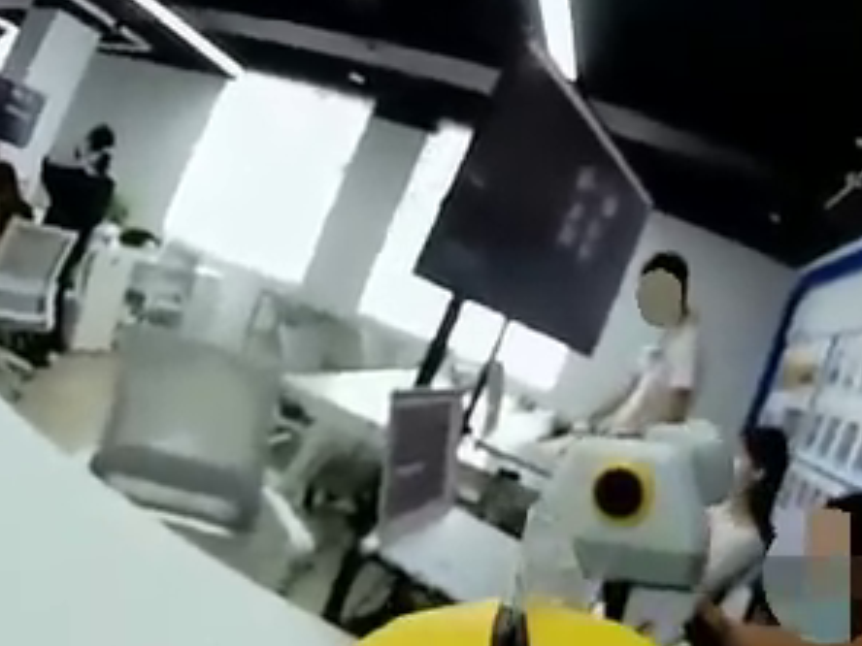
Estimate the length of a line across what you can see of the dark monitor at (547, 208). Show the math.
Real span ≈ 34.9 cm
Endpoints: (500, 316), (590, 111)
Span in the image = sqrt((590 - 500)^2 + (316 - 111)^2) = 224 px
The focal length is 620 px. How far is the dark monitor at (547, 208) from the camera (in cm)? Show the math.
Distance from the camera = focal length * real span / span in the image = 620 * 34.9 / 224 = 96.6 cm
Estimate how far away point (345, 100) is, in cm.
510.1
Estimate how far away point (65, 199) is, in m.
2.598
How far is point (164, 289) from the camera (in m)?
4.129
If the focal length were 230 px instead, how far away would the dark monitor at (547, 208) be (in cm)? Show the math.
Distance from the camera = focal length * real span / span in the image = 230 * 34.9 / 224 = 35.8 cm
